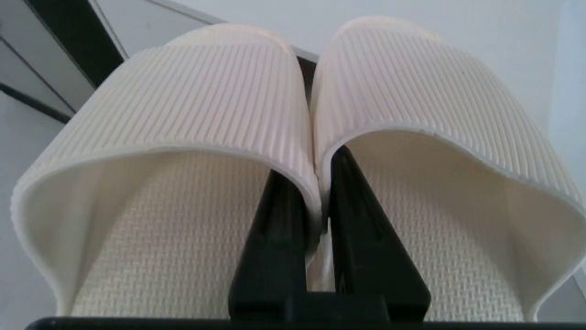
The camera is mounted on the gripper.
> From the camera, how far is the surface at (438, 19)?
38.7 cm
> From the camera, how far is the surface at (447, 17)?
39.1 cm
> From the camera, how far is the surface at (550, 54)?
40.9 cm
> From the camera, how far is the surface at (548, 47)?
40.7 cm
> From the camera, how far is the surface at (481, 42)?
39.6 cm
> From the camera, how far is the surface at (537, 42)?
40.8 cm
